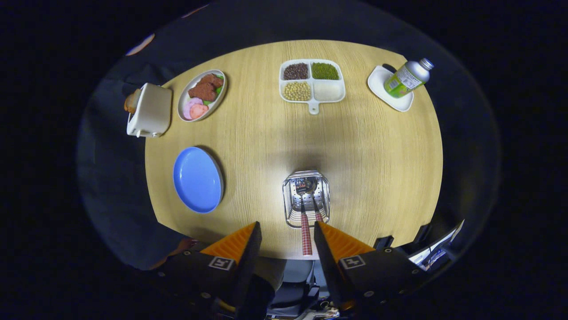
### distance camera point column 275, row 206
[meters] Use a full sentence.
Point column 275, row 206 has a depth from the camera of 0.330m.

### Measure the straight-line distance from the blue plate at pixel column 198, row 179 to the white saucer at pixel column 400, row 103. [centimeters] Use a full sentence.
The vector from the blue plate at pixel column 198, row 179 to the white saucer at pixel column 400, row 103 has a length of 59.7cm.

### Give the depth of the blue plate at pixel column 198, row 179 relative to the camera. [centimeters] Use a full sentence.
From the viewpoint of this photo, the blue plate at pixel column 198, row 179 is 36.3cm away.

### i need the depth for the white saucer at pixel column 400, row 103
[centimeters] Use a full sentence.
Along the camera's viewing axis, the white saucer at pixel column 400, row 103 is 24.6cm out.

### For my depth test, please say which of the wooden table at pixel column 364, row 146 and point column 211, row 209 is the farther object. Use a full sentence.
Between the wooden table at pixel column 364, row 146 and point column 211, row 209, the object deeper in the scene is point column 211, row 209.

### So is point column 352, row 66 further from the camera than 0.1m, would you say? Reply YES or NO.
YES.

